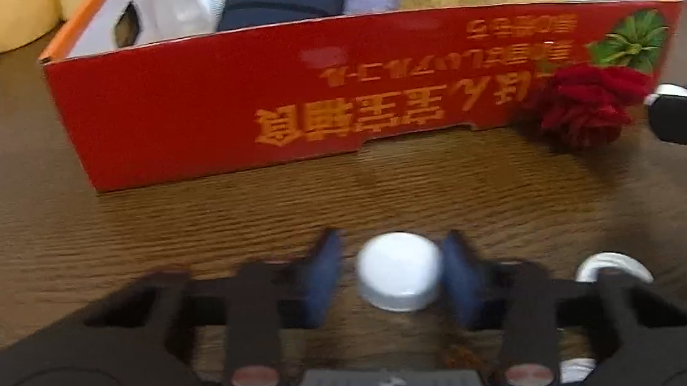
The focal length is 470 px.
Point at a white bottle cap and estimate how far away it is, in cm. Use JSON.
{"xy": [398, 266], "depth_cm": 14.3}
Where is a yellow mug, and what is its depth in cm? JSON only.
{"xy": [11, 0], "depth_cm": 31.2}
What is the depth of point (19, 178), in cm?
19.5
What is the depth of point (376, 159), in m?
0.218
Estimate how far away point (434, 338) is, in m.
0.142
